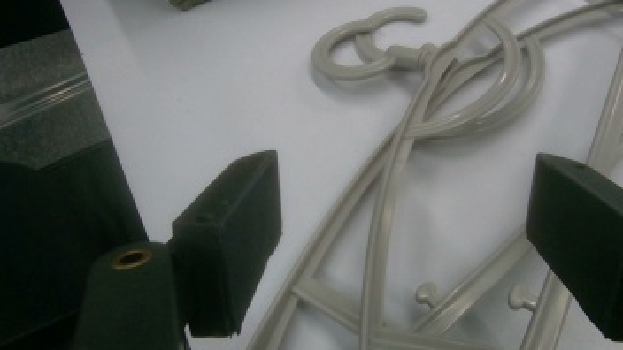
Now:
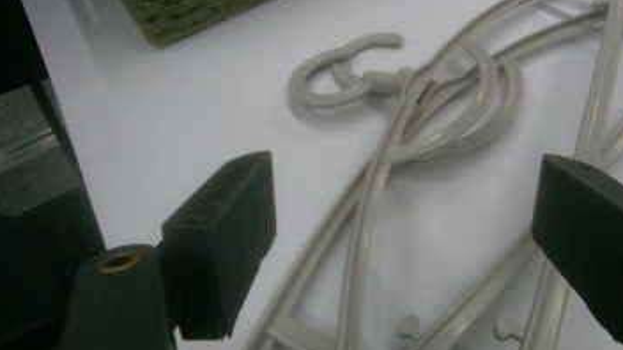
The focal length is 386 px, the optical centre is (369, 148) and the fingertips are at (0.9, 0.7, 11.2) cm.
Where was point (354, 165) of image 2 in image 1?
[377, 138]
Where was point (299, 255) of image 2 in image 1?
[322, 223]
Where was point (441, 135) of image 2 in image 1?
[461, 115]
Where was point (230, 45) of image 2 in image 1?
[253, 10]
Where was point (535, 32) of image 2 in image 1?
[561, 14]
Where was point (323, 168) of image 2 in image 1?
[345, 140]
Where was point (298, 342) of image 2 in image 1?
[321, 300]
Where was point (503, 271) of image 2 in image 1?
[518, 247]
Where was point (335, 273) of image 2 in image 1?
[356, 240]
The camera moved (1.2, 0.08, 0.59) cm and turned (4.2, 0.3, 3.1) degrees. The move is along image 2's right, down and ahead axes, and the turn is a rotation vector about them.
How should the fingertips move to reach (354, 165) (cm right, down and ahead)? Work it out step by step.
Same point in image 1: (377, 138)
Lens distortion: small
Corrected for the turn = (377, 138) rotated by (-4.2, -0.3, -3.1) degrees = (375, 166)
Shift in x = 375 - 354 = 21 px
Pixels from centre = 375 - 369 = 6 px
Depth = (focal length * move right - pixels from centre * move ahead) / shift = (386 * 1.2 - 6 * 0.59) / 21 = (463.2 - 3.54) / 21 = 459.66 / 21 = 21.9 cm
Right of the camera = (x - centre x) * depth / focal length = (354 - 369) * 21.9 / 386 = -0.9 cm
Down from the camera = (y - centre y) * depth / focal length = (165 - 148) * 21.9 / 386 = 1.0 cm
From the fingertips = (right, down, depth) - fingertips = (-0.9, 1.0, 21.9) - (0.9, 0.7, 11.2) = (-1.8, 0.3, 10.7) cm
Between the fingers? no
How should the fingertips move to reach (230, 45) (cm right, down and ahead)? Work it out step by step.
Same point in image 1: (253, 10)
Lens distortion: small
Corrected for the turn = (253, 10) rotated by (-4.2, -0.3, -3.1) degrees = (247, 47)
Shift in x = 247 - 230 = 17 px
Pixels from centre = 247 - 369 = -122 px
Depth = (focal length * move right - pixels from centre * move ahead) / shift = (386 * 1.2 - (-122) * 0.59) / 17 = (463.2 - (-71.98)) / 17 = 535.18 / 17 = 31.5 cm
Right of the camera = (x - centre x) * depth / focal length = (230 - 369) * 31.5 / 386 = -11.3 cm
Down from the camera = (y - centre y) * depth / focal length = (45 - 148) * 31.5 / 386 = -8.4 cm
From the fingertips = (right, down, depth) - fingertips = (-11.3, -8.4, 31.5) - (0.9, 0.7, 11.2) = (-12.2, -9.1, 20.3) cm
Between the fingers? no
